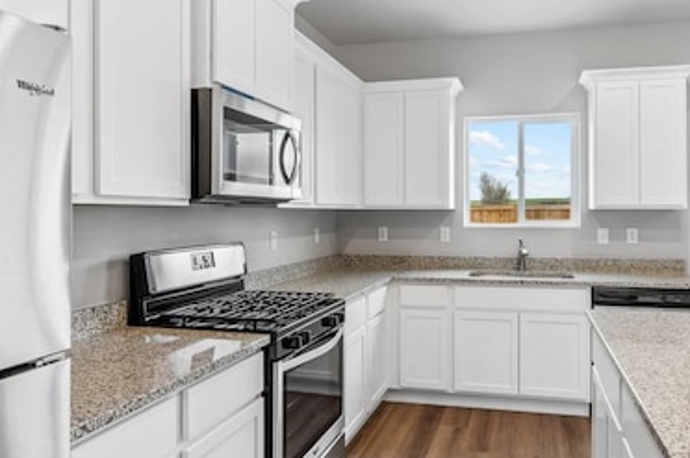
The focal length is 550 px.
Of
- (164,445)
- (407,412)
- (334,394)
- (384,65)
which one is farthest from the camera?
(384,65)

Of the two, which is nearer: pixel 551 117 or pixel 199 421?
pixel 199 421

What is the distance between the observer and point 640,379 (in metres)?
1.37

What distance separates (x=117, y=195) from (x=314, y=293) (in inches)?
48.6

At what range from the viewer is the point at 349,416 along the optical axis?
10.2 feet

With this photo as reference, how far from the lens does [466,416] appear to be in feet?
11.9

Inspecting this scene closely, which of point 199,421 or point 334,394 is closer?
point 199,421

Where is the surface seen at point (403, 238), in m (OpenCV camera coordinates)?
(0.50, 0.07, 4.49)

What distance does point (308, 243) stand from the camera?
4085 millimetres

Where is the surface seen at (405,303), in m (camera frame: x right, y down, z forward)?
(0.44, 0.51, 3.85)

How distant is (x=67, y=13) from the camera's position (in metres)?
1.62

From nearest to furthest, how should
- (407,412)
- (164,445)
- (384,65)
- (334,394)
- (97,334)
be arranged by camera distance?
(164,445), (97,334), (334,394), (407,412), (384,65)

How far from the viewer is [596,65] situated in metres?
3.96

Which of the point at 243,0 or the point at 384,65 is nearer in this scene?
the point at 243,0

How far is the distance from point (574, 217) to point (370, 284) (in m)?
1.80

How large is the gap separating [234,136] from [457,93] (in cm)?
250

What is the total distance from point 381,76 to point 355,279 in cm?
184

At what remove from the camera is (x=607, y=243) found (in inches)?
157

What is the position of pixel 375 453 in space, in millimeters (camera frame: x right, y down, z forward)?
(187, 1236, 3118)

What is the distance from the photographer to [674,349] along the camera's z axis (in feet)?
5.30

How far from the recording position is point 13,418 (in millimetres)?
1002

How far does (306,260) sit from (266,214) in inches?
28.3

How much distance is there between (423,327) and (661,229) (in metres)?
1.90
